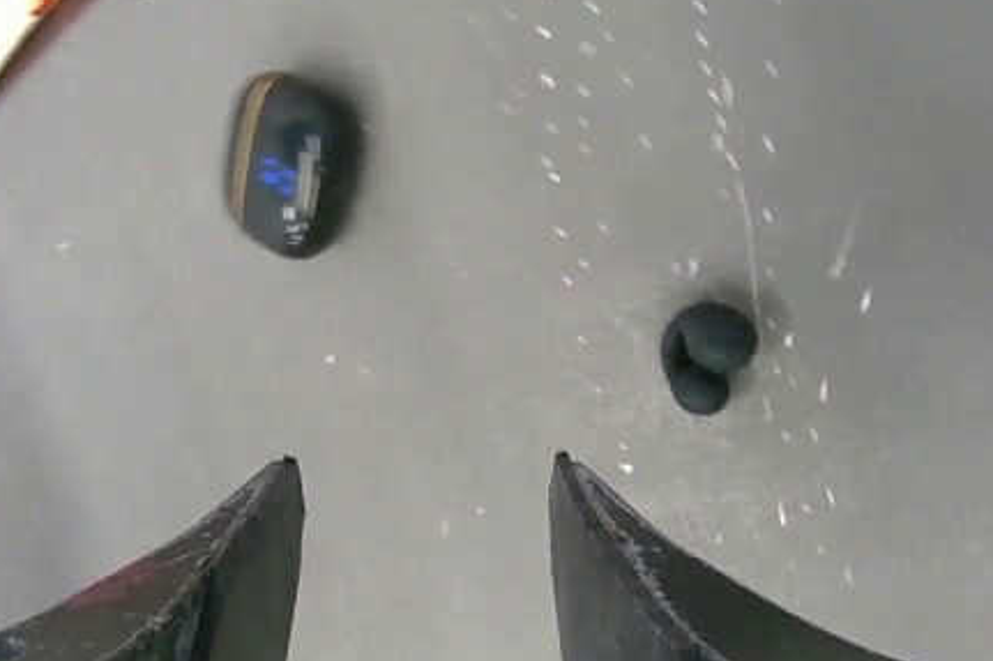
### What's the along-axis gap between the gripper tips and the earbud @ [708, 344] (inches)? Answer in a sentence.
Measured along the approach axis, the fingertips are short of the earbud @ [708, 344] by 2.1 in.

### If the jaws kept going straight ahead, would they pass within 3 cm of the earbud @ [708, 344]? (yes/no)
No

